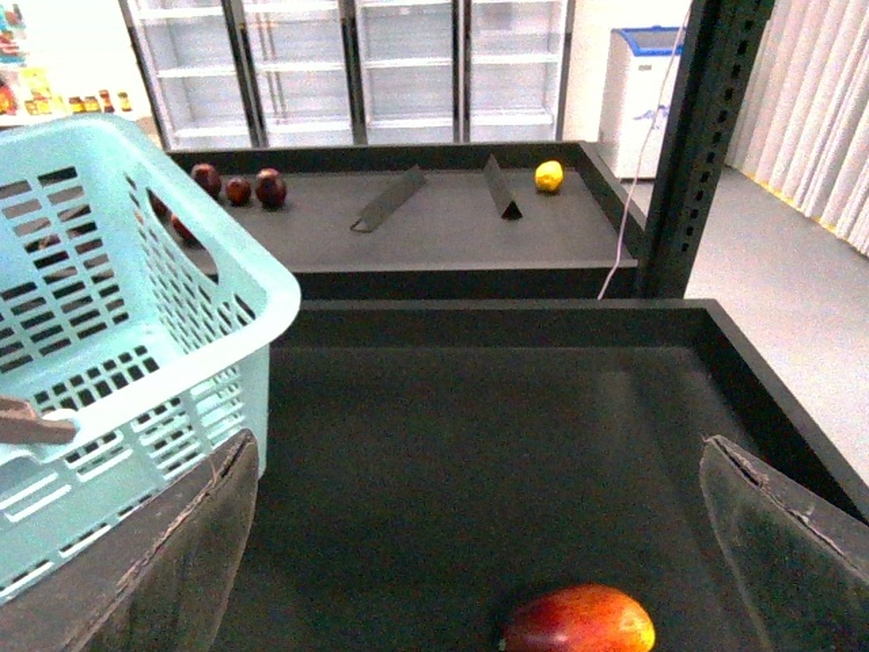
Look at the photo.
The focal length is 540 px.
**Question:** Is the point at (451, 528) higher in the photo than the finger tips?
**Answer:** No.

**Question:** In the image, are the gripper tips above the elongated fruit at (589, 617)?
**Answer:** Yes.

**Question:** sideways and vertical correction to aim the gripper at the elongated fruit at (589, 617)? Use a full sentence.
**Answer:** Centering the claw on the elongated fruit at (589, 617) means moving it 4.4 inches to the right and 13.1 inches down.

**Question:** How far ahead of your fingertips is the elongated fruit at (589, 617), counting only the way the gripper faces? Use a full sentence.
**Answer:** The gripper's remaining advance to be level with the elongated fruit at (589, 617) is 6.9 inches.

